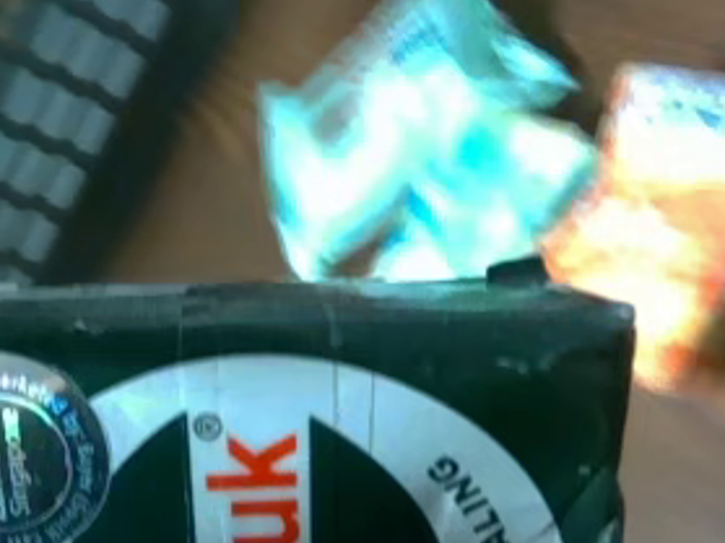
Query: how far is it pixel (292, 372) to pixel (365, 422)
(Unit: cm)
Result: My estimate is 0.7 centimetres.
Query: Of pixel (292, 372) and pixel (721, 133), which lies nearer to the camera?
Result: Pixel (292, 372) is closest.
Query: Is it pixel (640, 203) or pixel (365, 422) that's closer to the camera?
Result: Pixel (365, 422) is in front.
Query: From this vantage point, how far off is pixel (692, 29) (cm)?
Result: About 27.3 centimetres.
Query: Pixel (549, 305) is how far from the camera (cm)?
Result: Depth: 7.5 centimetres.
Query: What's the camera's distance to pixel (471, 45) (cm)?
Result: Maybe 29.7 centimetres.
